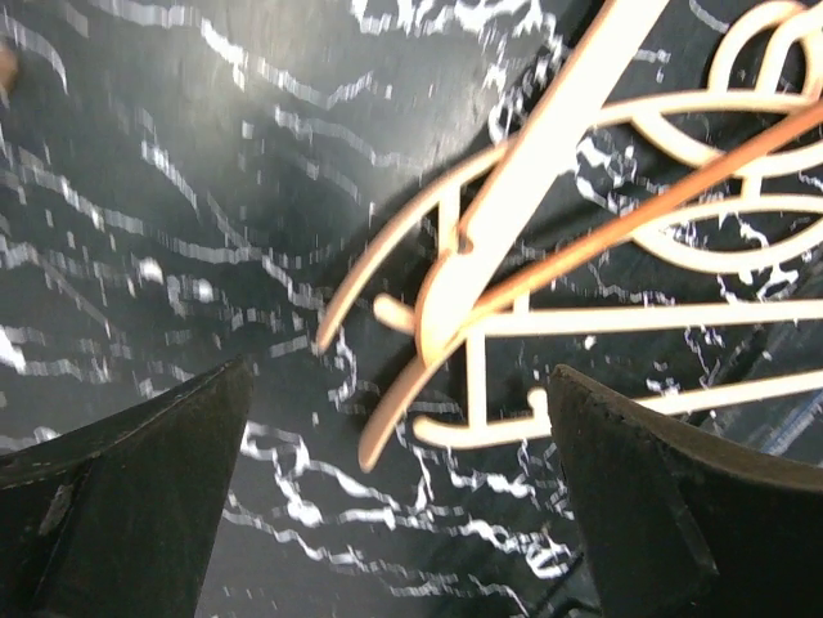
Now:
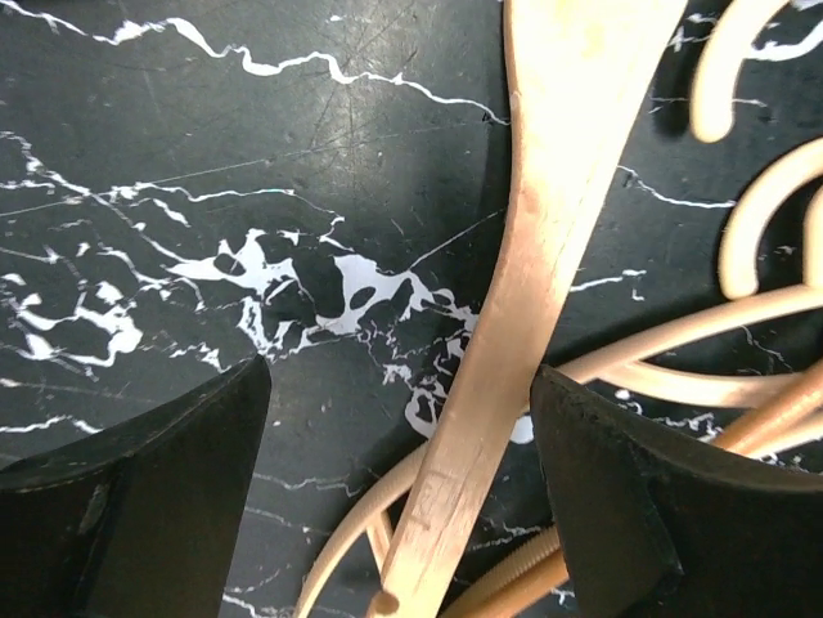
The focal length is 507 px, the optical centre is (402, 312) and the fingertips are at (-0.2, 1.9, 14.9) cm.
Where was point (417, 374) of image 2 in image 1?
[508, 86]
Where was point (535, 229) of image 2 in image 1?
out of view
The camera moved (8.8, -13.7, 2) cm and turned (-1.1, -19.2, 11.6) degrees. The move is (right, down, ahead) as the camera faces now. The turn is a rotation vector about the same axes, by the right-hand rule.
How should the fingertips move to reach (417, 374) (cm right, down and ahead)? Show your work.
Match in image 1: (508, 86)
Lens distortion: small
Corrected for the turn = (508, 86) rotated by (1.1, 19.2, -11.6) degrees = (648, 8)
Shift in y = 8 - 374 = -366 px
Pixels from centre = 8 - 312 = -304 px
Depth = (focal length * move down - pixels from centre * move ahead) / shift = (507 * (-13.7) - (-304) * 2) / (-366) = (-6945.9 - (-608)) / (-366) = -6337.9 / (-366) = 17.3 cm
Right of the camera = (x - centre x) * depth / focal length = (417 - 402) * 17.3 / 507 = 0.5 cm
Down from the camera = (y - centre y) * depth / focal length = (374 - 312) * 17.3 / 507 = 2.1 cm
Offset = (right, down, depth) - fingertips = (0.5, 2.1, 17.3) - (-0.2, 1.9, 14.9) = (0.7, 0.2, 2.4) cm
Between the fingers? no
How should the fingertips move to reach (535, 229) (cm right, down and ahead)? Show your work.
Match in image 1: out of view, so can't triangulate
Depth by eye ≈ 13.2 cm
Right of the camera = (x - centre x) * depth / focal length = (535 - 402) * 13.2 / 507 = 3.5 cm
Down from the camera = (y - centre y) * depth / focal length = (229 - 312) * 13.2 / 507 = -2.2 cm
Offset = (right, down, depth) - fingertips = (3.5, -2.2, 13.2) - (-0.2, 1.9, 14.9) = (3.7, -4.1, -1.7) cm
Between the fingers? no
